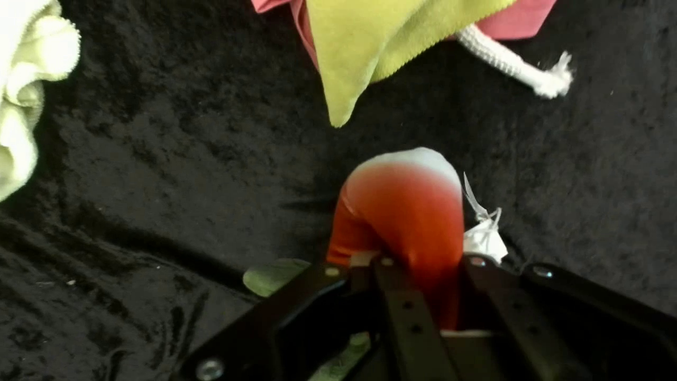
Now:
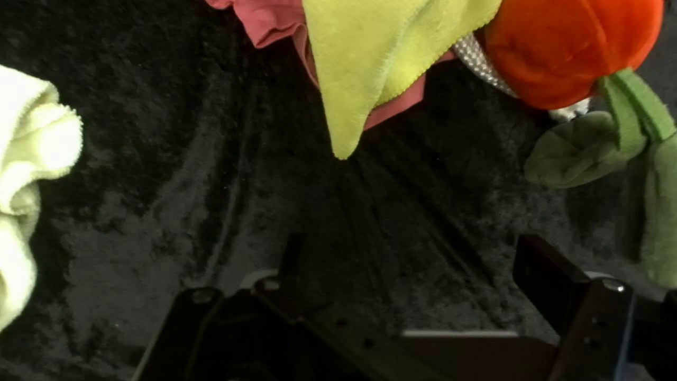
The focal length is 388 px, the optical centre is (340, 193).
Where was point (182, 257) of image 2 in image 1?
[156, 166]
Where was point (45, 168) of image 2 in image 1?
[47, 71]
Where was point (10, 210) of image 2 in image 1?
[17, 102]
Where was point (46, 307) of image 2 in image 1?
[46, 183]
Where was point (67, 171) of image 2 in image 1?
[65, 76]
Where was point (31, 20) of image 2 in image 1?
out of view
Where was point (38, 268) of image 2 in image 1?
[39, 151]
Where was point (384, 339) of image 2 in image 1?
on the gripper
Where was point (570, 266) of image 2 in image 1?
on the gripper
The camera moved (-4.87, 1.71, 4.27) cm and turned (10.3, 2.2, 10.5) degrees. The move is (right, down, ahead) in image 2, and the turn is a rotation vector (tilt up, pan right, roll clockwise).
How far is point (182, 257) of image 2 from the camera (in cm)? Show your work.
Same point in image 1: (156, 166)
Lens distortion: small
Without the rotation = (156, 166) rotated by (-10.3, -2.2, -10.5) degrees = (140, 272)
Disparity in x = 140 - 182 = -42 px
Pixels from centre = 140 - 340 = -200 px
Depth = (focal length * move right - pixels from centre * move ahead) / disparity = (388 * (-4.87) - (-200) * 4.27) / (-42) = (-1889.56 - (-854)) / (-42) = -1035.56 / (-42) = 24.7 cm
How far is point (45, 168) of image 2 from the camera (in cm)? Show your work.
Same point in image 1: (47, 71)
Lens distortion: small
Without the rotation = (47, 71) rotated by (-10.3, -2.2, -10.5) degrees = (20, 197)
Disparity in y = 197 - 168 = 29 px
Pixels from centre = 197 - 193 = 4 px
Depth = (focal length * move down - pixels from centre * move ahead) / disparity = (388 * 1.71 - 4 * 4.27) / 29 = (663.48 - 17.08) / 29 = 646.4 / 29 = 22.3 cm
